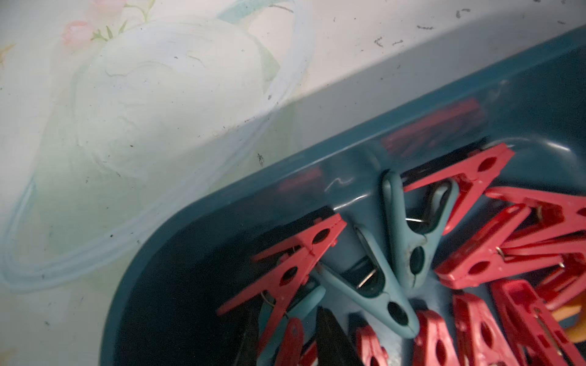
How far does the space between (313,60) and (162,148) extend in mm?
117

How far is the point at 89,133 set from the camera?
0.148 m

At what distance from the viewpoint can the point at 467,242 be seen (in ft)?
0.367

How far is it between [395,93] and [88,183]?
0.215 metres

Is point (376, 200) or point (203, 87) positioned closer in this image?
point (376, 200)

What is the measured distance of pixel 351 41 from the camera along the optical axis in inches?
5.41

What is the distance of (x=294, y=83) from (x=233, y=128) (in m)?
0.050

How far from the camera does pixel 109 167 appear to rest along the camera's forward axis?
14.3 cm

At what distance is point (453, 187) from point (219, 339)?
149mm

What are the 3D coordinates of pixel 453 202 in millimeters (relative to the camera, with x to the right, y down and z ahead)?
(88, 4, 109)

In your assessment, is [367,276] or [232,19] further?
[232,19]

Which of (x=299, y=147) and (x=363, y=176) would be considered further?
(x=299, y=147)

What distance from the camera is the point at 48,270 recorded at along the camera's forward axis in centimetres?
13.8

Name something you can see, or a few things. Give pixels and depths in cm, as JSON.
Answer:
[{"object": "red peg", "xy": [291, 340], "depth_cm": 10.5}]

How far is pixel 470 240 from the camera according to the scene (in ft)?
0.367

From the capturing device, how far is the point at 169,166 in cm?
13.9

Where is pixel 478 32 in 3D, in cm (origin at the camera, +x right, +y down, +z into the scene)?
(12.1, -9.6, 13.0)

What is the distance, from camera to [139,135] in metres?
0.144
